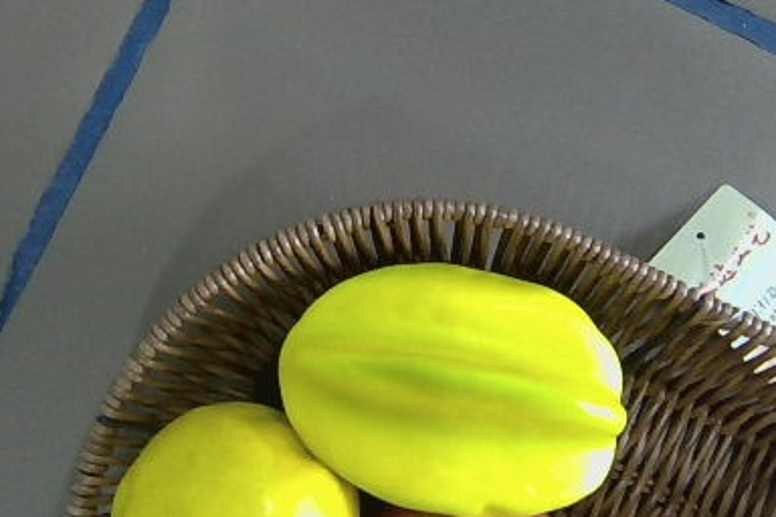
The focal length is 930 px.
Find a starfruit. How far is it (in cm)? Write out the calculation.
Position in the image: (457, 388)
Opposite edges: (282, 356), (623, 425)
Size in pixels = √((623 − 282)² + (425 − 356)²) = 348 px
Real size ≈ 10.1 cm
Distance = focal length × real size ÷ size in pixels = 930 × 10.1 ÷ 348 = 27.0 cm
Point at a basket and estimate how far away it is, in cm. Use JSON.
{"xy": [758, 439], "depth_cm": 31.5}
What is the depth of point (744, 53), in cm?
32.8
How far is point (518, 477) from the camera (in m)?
0.262
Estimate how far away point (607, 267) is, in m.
0.284
